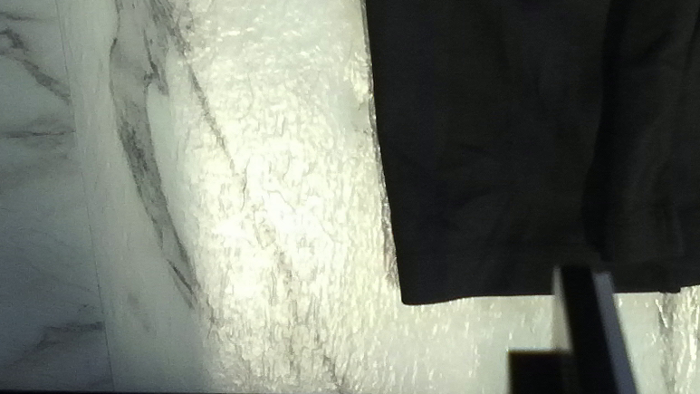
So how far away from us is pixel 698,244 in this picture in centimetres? 45.5 centimeters
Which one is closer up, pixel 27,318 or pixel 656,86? Pixel 656,86
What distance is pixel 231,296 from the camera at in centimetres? 51.6 centimeters
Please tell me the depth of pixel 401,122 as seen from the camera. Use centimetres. 47.0 centimeters
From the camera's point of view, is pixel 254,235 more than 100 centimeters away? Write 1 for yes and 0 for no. 0
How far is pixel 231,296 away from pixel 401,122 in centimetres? 12.9 centimeters
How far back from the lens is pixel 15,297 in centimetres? 54.0 centimeters
